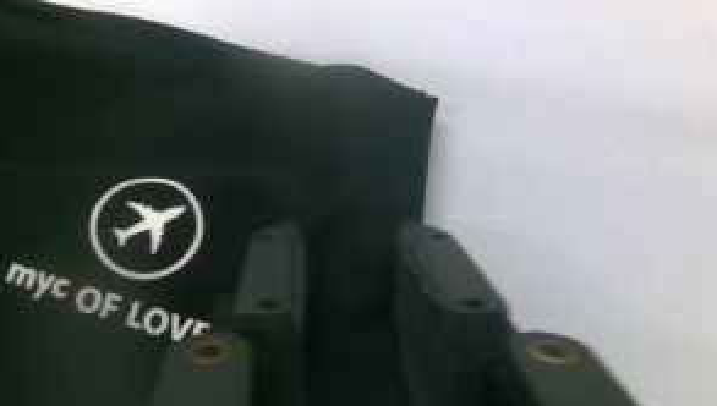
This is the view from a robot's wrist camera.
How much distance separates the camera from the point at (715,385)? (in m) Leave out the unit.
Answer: 0.126
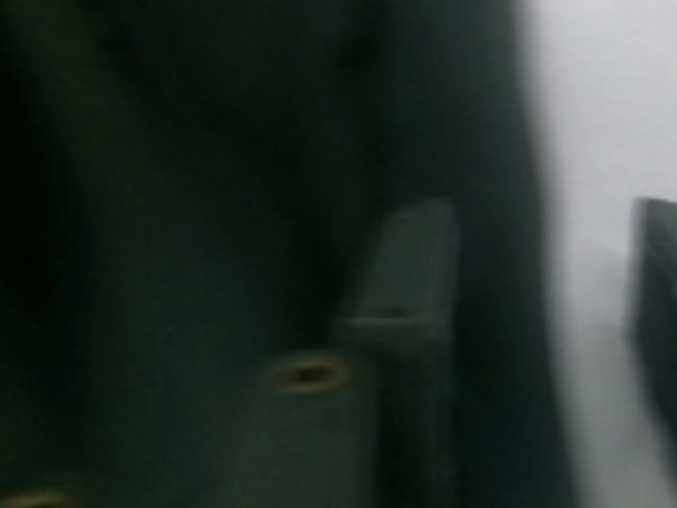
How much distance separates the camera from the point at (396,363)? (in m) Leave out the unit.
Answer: 0.075
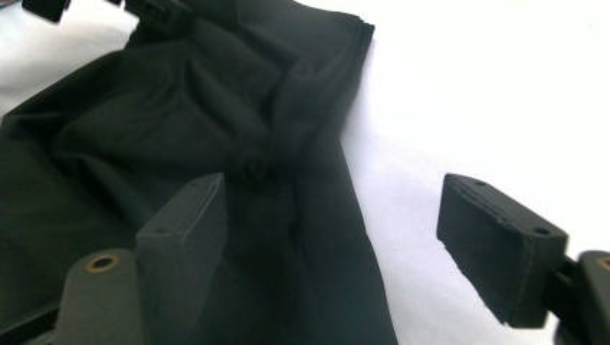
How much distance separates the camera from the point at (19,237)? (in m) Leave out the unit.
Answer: 0.170
